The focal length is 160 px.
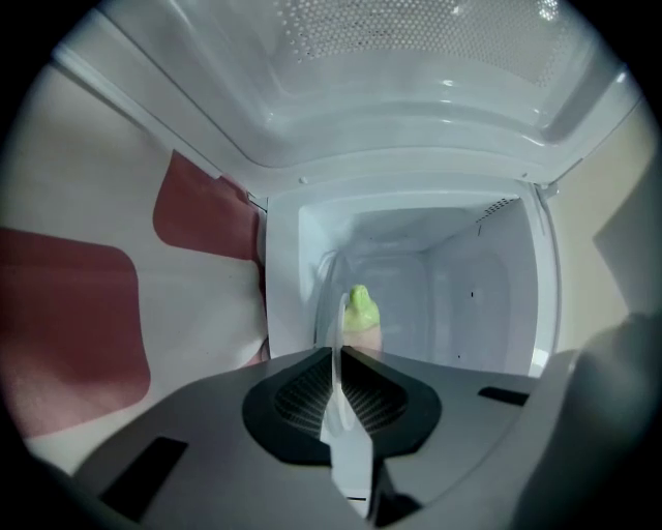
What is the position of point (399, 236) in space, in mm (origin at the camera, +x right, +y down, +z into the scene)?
(116, -54, 254)

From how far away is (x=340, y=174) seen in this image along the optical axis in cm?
8.6

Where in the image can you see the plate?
[336, 343]

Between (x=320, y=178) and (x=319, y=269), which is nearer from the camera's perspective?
(x=320, y=178)

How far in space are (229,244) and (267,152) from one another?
0.07m

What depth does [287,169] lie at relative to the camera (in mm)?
80

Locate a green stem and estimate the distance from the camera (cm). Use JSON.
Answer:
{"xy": [359, 303], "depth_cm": 12.0}

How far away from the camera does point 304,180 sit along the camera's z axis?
0.09 m

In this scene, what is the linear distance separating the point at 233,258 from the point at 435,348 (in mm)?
373

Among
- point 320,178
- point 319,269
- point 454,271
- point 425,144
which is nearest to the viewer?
point 425,144

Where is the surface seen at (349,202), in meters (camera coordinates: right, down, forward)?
(0.012, -0.046, 0.104)

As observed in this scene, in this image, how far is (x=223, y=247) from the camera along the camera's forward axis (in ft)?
0.30

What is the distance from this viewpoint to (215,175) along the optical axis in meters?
0.07

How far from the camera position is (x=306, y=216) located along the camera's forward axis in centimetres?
11.4

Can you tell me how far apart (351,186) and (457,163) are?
6.8 centimetres

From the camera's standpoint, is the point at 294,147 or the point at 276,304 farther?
the point at 276,304

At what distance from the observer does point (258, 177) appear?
0.273ft

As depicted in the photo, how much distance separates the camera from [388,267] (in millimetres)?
333

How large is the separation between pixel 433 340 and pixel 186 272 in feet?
1.28
